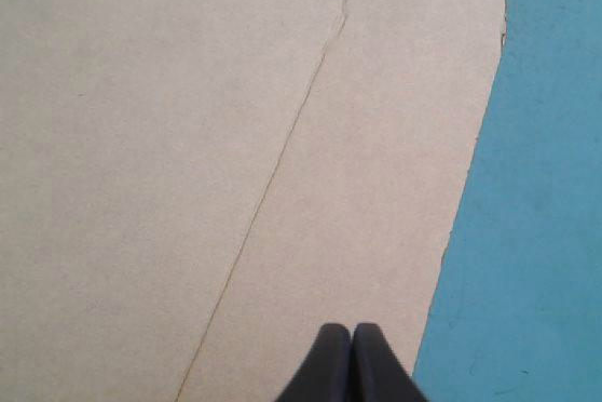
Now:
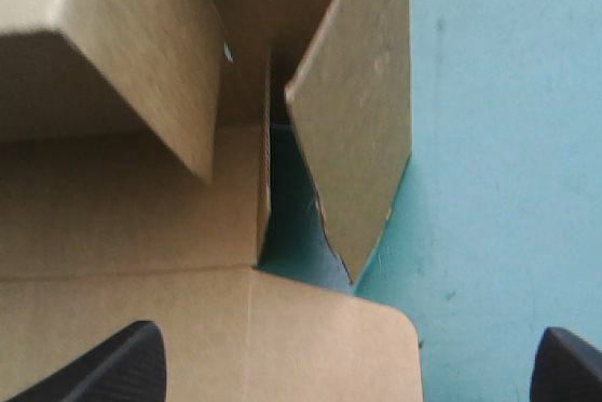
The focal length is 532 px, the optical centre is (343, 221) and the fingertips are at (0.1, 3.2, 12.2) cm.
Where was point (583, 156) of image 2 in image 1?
[551, 176]
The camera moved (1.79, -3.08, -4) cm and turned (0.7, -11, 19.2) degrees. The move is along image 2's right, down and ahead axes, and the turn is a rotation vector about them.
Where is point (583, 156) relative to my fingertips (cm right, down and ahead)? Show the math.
In image 1: (551, 176)
Lens distortion: small
With the camera's turn undone = (551, 176) rotated by (-0.7, 11, -19.2) degrees = (648, 88)
Parallax in y = 88 - 156 = -68 px
Pixels from centre = 88 - 221 = -133 px
Depth = (focal length * move down - pixels from centre * move ahead) / parallax = (532 * (-3.08) - (-133) * (-4)) / (-68) = (-1638.56 - 532) / (-68) = -2170.56 / (-68) = 31.9 cm
Right of the camera: about 14.2 cm
Down from the camera: about -3.9 cm
Offset = (right, down, depth) - fingertips = (14.2, -3.9, 31.9) - (0.1, 3.2, 12.2) = (14.1, -7.1, 19.7) cm
Would closing now pinch that exact spot? no
